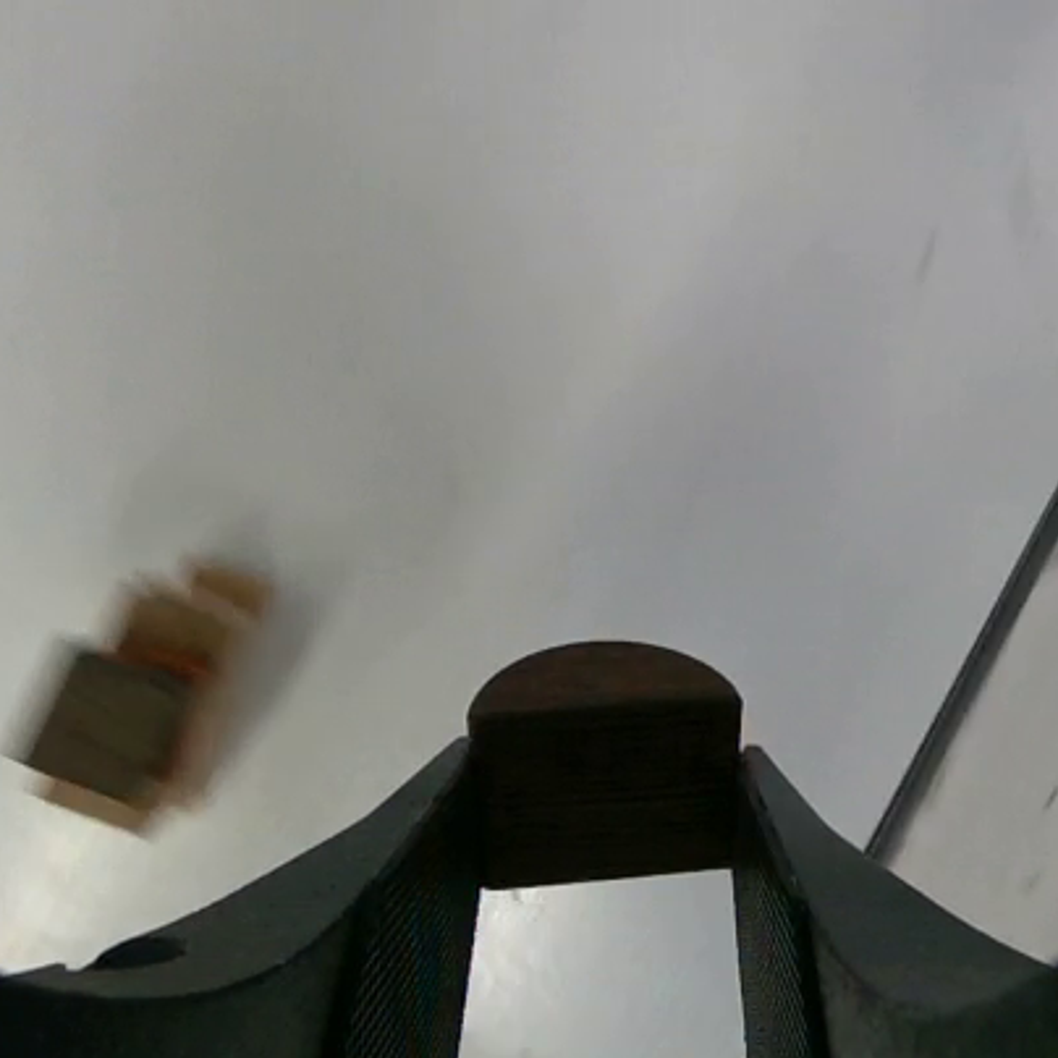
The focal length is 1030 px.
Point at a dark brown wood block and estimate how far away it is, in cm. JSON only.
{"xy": [603, 747], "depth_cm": 13.1}
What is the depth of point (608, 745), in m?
0.131
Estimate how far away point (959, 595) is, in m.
0.397
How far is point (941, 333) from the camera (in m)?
0.392
